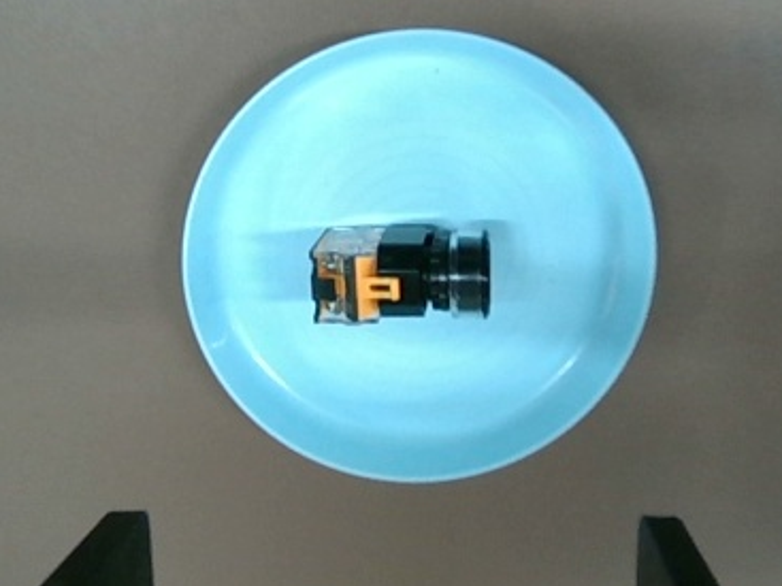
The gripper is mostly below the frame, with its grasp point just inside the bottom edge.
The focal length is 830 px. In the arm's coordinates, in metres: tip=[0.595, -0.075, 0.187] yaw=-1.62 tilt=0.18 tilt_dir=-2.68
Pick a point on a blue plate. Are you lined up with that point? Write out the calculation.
Blue plate: at (269, 154)
Where the gripper would land: (381, 317)
Offset right in the image ~ -0.041 m
Offset up in the image ~ 0.058 m
Image right, in the arm's axes = (cos(yaw), sin(yaw)) = (cos(-1.62), sin(-1.62)) = (-0.049, -0.999)
Image up, in the arm's axes = (-sin(yaw), cos(yaw)) = (0.999, -0.049)
Move = offset right * image right + offset up * image up = -0.041 * (-0.049, -0.999) + 0.058 * (0.999, -0.049) = (0.060, 0.038) m
New position = tip + move = (0.595, -0.075) + (0.060, 0.038) = (0.655, -0.037) m
Length of the move = sqrt(0.060**2 + 0.038**2) = 0.071 m
Lined up (within 0.02 m)? 0.071 >= 0.02, so no
